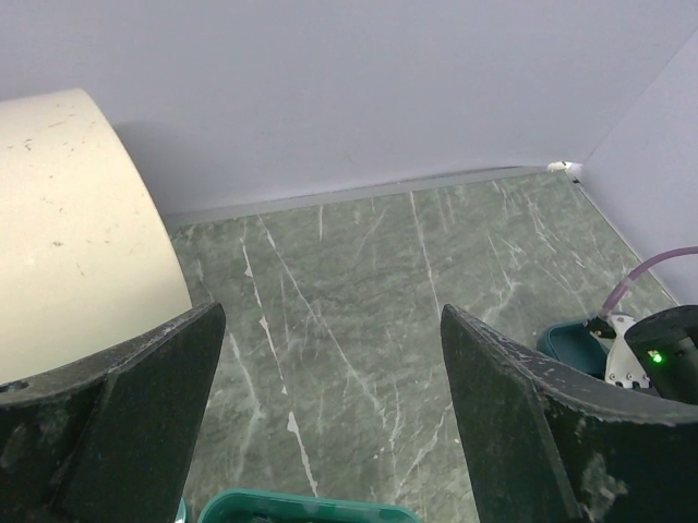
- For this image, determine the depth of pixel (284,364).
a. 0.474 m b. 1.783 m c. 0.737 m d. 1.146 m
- a.
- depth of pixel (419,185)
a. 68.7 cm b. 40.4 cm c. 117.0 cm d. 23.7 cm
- a.
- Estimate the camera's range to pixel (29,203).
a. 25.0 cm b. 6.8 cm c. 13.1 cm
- a.
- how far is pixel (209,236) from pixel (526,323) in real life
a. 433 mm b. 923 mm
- a.
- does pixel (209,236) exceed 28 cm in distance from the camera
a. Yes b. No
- a.
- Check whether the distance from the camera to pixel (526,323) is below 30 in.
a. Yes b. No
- a.
